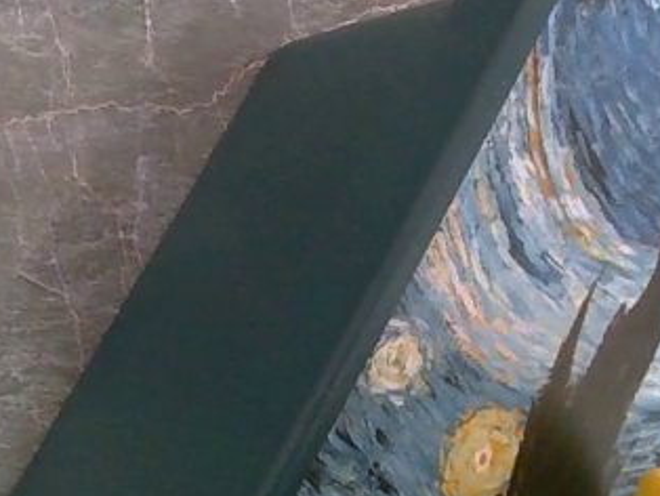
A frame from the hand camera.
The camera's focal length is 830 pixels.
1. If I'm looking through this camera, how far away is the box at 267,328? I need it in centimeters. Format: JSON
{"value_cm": 9.5}
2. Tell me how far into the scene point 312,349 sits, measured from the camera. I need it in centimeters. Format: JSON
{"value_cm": 8.5}
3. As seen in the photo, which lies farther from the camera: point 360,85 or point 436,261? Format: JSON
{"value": "point 360,85"}
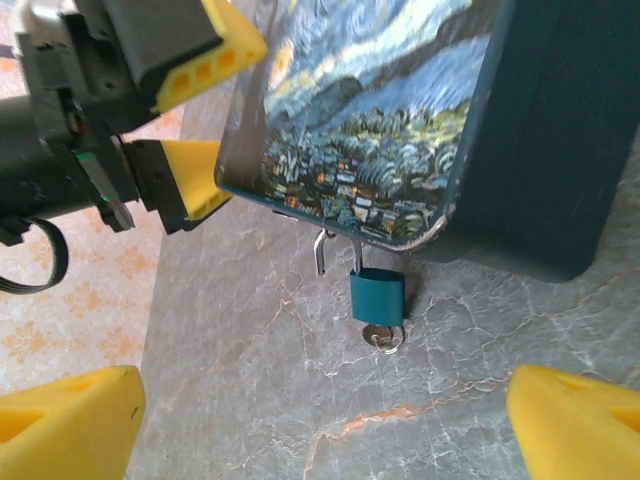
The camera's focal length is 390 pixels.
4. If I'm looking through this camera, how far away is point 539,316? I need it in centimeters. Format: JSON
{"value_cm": 13.3}
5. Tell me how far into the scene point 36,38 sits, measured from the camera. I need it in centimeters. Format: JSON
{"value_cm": 15.8}
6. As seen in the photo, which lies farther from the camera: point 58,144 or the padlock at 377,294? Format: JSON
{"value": "padlock at 377,294"}
